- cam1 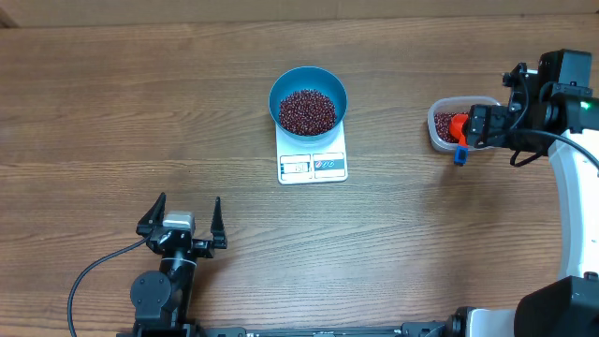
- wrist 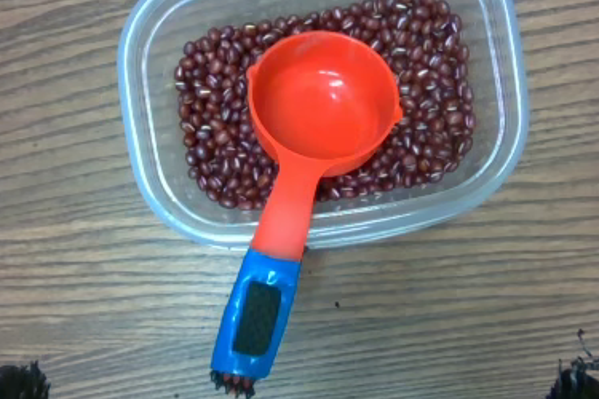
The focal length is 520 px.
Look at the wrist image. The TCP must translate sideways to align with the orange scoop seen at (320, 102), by 0.9cm right.
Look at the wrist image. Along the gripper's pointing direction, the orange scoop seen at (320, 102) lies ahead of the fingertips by 16.6cm.
